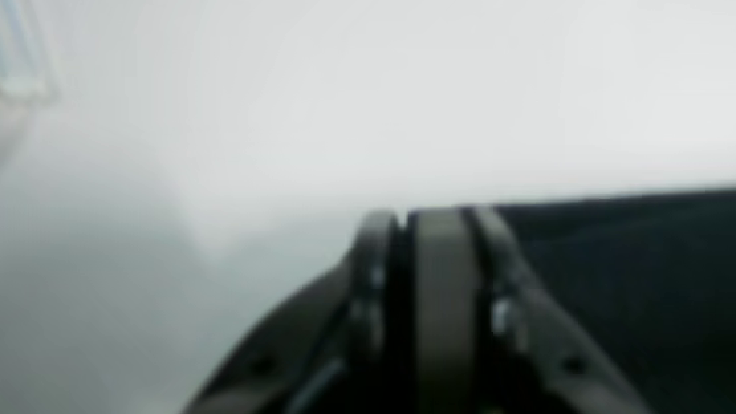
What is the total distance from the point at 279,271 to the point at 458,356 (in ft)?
0.35

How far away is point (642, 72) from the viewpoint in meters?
0.19

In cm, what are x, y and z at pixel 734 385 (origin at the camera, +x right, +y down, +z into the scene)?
(8.5, 4.1, 15.9)

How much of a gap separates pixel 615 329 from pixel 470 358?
8.2 cm

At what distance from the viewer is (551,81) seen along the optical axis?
7.76 inches

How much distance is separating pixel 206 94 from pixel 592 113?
0.11 m

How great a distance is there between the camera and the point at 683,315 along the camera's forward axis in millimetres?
163

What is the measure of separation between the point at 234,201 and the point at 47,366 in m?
0.07

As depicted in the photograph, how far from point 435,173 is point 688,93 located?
71 millimetres

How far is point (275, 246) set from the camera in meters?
0.20

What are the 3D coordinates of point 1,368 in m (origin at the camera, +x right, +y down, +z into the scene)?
(-0.102, 0.046, 0.207)

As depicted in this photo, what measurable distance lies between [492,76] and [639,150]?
1.76 inches

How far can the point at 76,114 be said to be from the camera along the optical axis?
0.22 meters

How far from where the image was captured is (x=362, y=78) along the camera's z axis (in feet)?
0.67

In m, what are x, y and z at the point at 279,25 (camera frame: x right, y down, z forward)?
(-0.025, -0.051, 0.212)

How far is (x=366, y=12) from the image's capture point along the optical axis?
20.9 cm

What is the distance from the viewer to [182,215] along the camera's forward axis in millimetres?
206

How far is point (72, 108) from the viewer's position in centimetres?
21.8
